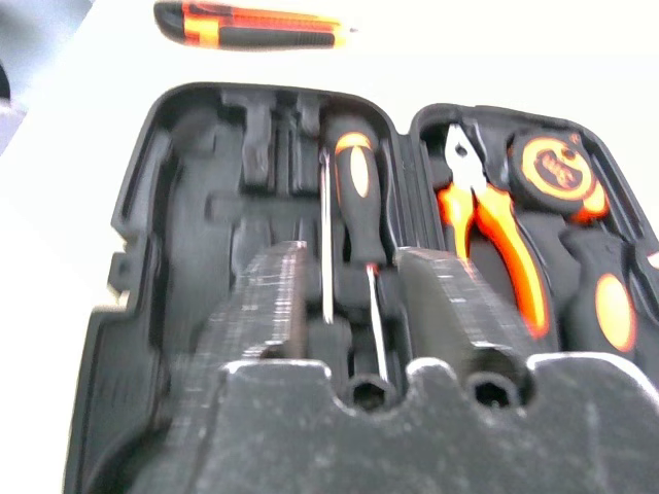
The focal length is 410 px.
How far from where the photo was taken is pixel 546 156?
0.761ft

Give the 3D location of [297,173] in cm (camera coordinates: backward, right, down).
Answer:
(-21.4, -1.4, -3.8)

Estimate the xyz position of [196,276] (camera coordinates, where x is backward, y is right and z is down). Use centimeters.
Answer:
(-18.5, -5.8, 1.4)

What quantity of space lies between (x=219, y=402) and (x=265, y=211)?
0.509 ft

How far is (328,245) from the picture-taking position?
19.4 centimetres

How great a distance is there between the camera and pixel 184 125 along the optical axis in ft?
0.736

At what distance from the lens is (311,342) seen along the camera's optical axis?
15.6 cm

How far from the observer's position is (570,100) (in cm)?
30.5

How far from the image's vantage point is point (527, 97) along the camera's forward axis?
0.300 meters

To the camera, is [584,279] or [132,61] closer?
[584,279]

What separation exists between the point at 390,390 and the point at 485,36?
1.190 feet

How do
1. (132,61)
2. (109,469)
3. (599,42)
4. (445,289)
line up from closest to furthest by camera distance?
(445,289) → (109,469) → (132,61) → (599,42)

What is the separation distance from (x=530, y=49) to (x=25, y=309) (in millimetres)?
394

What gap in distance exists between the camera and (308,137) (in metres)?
0.226

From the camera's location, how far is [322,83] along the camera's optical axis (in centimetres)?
28.3

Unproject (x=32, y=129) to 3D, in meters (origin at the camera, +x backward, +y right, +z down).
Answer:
(-0.234, -0.170, -0.068)

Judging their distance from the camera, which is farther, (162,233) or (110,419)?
(162,233)

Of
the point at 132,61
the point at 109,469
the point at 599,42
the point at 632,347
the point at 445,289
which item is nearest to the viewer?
the point at 445,289

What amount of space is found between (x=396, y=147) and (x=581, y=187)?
107 mm

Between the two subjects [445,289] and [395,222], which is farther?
[395,222]

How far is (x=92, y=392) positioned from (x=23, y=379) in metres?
0.046

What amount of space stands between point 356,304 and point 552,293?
95 millimetres

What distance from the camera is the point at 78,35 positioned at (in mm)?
282
